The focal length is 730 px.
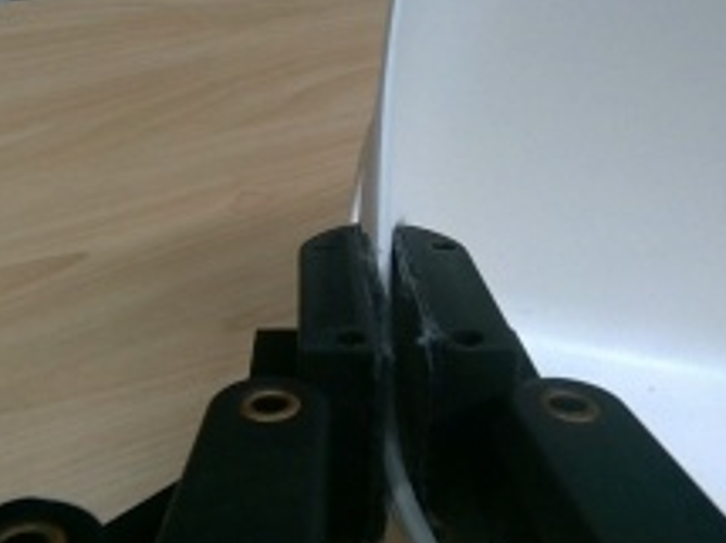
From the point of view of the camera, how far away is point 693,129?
0.756ft

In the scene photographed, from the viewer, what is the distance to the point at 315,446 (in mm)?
67

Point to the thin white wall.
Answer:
(687,166)

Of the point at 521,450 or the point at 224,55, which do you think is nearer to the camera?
the point at 521,450

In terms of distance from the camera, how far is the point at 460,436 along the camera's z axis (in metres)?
0.078

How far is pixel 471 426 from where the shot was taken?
7.8cm

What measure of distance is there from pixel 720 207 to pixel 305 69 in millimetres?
220

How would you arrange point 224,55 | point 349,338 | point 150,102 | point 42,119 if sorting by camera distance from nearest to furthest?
point 349,338 → point 42,119 → point 150,102 → point 224,55

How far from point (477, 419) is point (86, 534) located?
4.0 cm

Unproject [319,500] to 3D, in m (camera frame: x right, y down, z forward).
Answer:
(-0.004, 0.019, 0.060)

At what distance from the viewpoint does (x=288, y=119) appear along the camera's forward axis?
13.91 inches

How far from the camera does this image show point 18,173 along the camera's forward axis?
11.73 inches

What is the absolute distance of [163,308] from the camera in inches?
10.42

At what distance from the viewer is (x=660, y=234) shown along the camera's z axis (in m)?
0.248

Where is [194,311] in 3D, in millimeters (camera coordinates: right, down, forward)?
(-63, 15, 266)

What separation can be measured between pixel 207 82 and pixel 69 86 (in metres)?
0.067

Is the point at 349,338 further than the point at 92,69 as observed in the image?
No

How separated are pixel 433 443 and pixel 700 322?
21.5 cm
